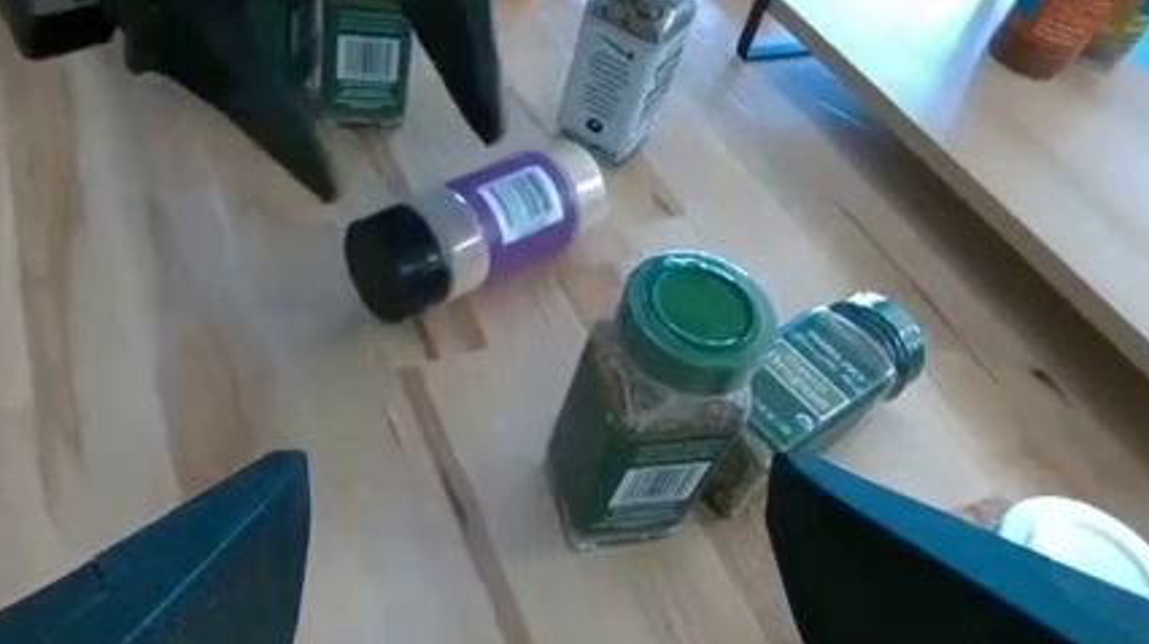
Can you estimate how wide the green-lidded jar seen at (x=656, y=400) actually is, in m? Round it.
0.05m
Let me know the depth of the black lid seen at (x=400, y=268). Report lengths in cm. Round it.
32cm
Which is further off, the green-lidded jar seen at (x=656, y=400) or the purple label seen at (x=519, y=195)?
the purple label
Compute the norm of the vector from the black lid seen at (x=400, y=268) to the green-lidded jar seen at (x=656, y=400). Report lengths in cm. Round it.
11cm
